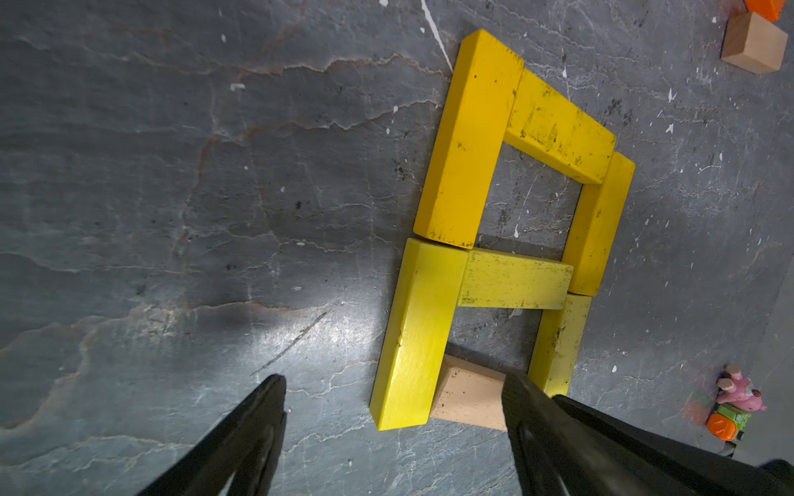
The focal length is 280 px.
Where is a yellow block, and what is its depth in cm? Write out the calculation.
Location: (489, 67)
Edges: (438, 129), (500, 146)
Apparent span = sqrt((500 - 438)^2 + (146 - 129)^2) = 64 px
Actual span ≈ 3.1 cm
Depth = focal length * actual span / apparent span = 280 * 3.1 / 64 = 13.6 cm
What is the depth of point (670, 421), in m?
0.347
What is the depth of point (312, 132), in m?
0.113
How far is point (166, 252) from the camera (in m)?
0.100
